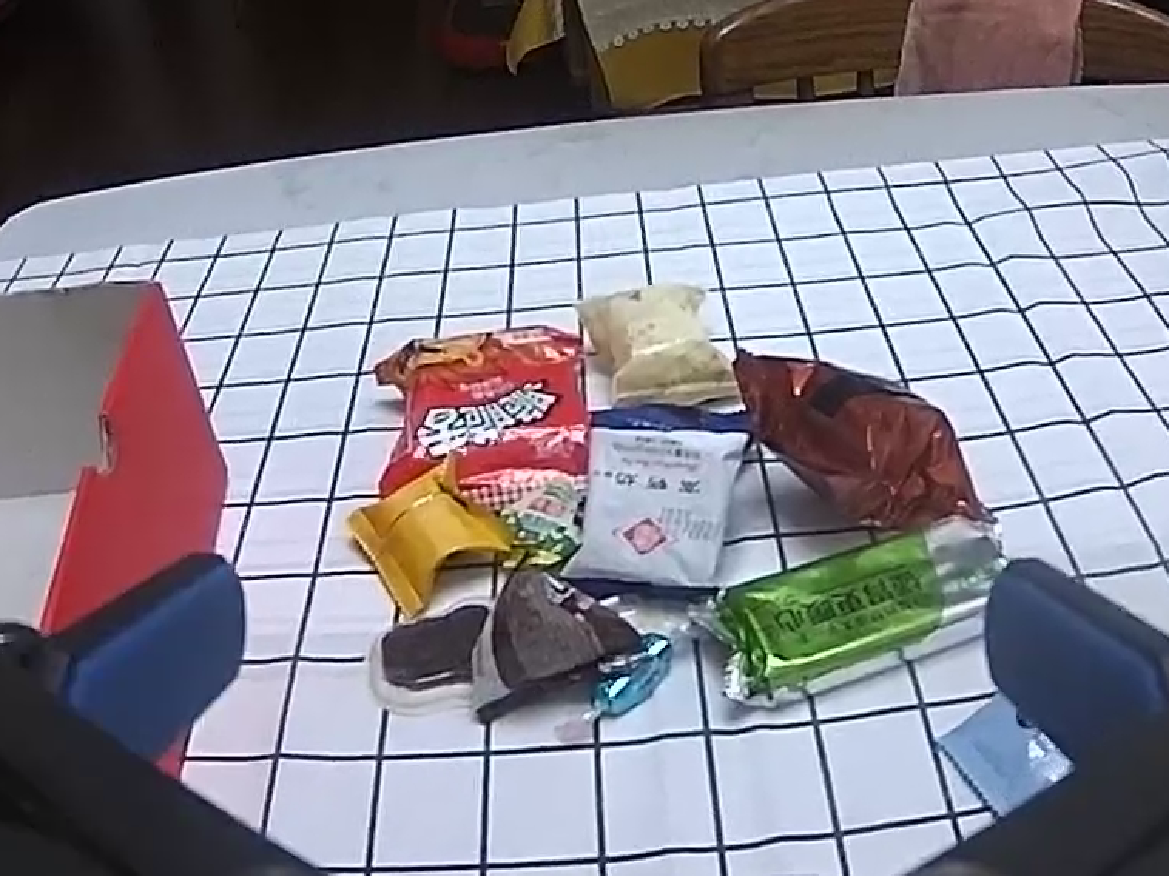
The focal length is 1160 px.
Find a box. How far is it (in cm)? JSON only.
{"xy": [16, 455], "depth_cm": 49.7}
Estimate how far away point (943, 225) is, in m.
0.663
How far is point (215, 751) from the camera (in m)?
0.386
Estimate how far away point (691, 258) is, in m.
0.654
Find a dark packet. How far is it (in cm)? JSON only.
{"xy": [873, 448], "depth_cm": 41.5}
